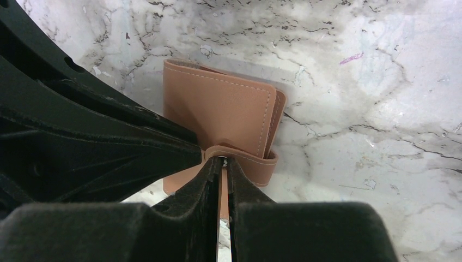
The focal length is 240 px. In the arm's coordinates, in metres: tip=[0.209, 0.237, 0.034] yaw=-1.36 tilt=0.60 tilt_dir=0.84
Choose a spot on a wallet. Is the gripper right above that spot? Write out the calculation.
Wallet: pixel (226, 106)
Spot straight below the gripper: (236, 147)
Error right in the picture ~ 0.000 m
Error up in the picture ~ 0.035 m
Picture right, in the arm's axes = (cos(yaw), sin(yaw)) = (cos(-1.36), sin(-1.36)) = (0.209, -0.978)
Picture up, in the arm's axes = (-sin(yaw), cos(yaw)) = (0.978, 0.209)
Move = error right * picture right + error up * picture up = 0.000 * (0.209, -0.978) + 0.035 * (0.978, 0.209) = (0.034, 0.007) m
Goal = tip + move = (0.209, 0.237) + (0.034, 0.007) = (0.243, 0.244) m
Distance to move = sqrt(0.034**2 + 0.007**2) = 0.035 m
Lined up (within 0.02 m)? 0.035 >= 0.02, so no
